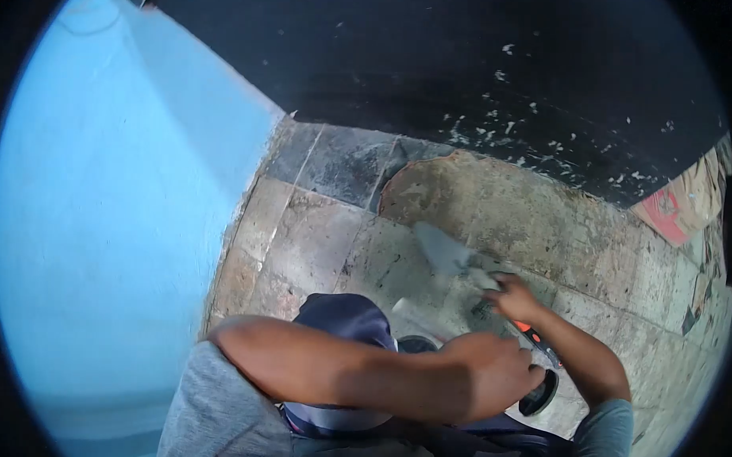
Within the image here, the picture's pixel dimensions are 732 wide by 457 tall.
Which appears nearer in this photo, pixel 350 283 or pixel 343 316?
pixel 343 316

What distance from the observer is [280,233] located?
2.784ft

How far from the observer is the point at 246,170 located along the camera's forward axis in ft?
2.890

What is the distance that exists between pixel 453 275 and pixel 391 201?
10.92 inches

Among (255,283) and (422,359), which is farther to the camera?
(255,283)

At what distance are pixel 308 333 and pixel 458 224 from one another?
1.775 feet

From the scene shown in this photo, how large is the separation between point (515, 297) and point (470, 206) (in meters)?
0.323

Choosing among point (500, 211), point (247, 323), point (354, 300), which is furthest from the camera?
point (500, 211)

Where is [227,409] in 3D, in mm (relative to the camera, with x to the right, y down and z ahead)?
(-121, 157, 143)

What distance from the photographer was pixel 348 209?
2.512 feet

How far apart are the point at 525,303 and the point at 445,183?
418 mm

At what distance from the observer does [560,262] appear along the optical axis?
0.517 metres

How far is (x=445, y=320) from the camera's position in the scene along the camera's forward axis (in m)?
0.595

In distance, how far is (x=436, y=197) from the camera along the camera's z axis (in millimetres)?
676

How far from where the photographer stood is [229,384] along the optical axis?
0.537ft

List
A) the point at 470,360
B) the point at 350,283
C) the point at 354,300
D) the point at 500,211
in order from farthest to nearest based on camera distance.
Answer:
1. the point at 350,283
2. the point at 500,211
3. the point at 354,300
4. the point at 470,360

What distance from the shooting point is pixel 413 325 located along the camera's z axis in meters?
0.228

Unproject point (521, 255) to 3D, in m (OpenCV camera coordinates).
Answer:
(0.419, 0.073, 0.565)

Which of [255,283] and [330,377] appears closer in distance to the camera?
[330,377]

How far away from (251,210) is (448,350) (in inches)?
36.83

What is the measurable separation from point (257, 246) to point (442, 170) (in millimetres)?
710

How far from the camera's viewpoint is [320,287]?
29.39 inches

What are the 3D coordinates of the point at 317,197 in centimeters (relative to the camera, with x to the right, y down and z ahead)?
(-16.7, -10.5, 82.3)
